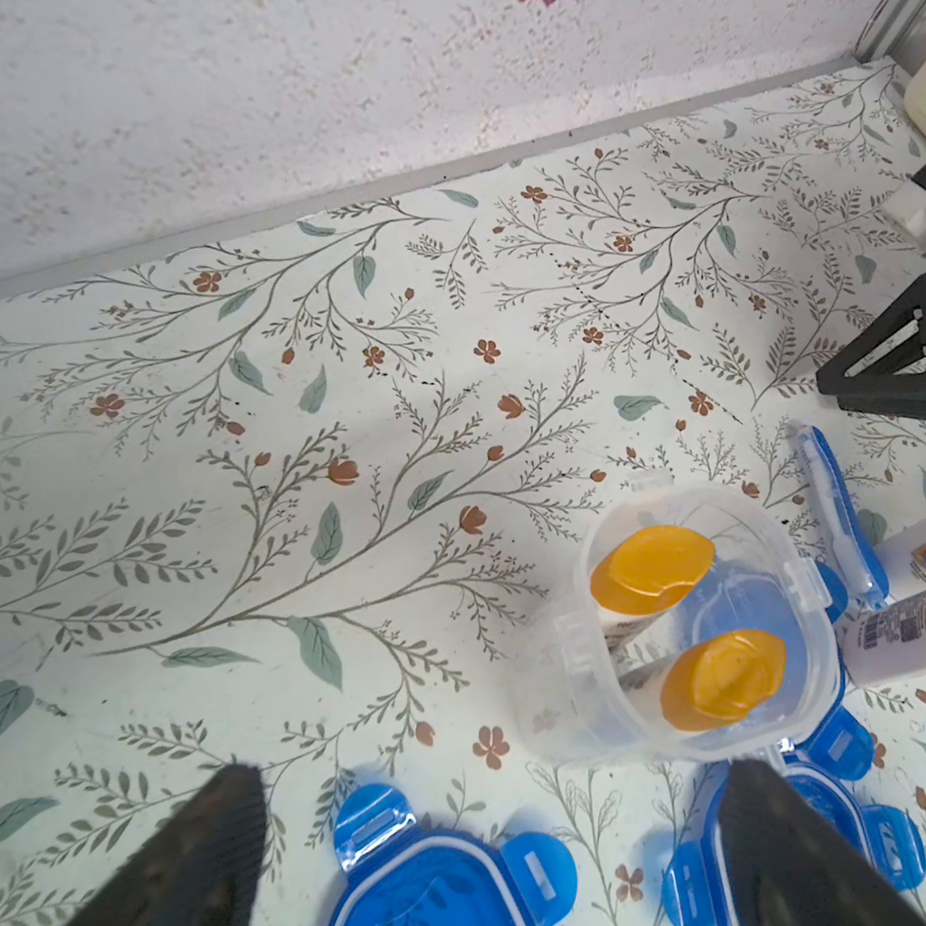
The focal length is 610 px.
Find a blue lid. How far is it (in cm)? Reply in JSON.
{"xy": [445, 911], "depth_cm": 24.9}
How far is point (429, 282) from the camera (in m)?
0.397
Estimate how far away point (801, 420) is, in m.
0.399
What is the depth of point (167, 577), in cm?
28.8
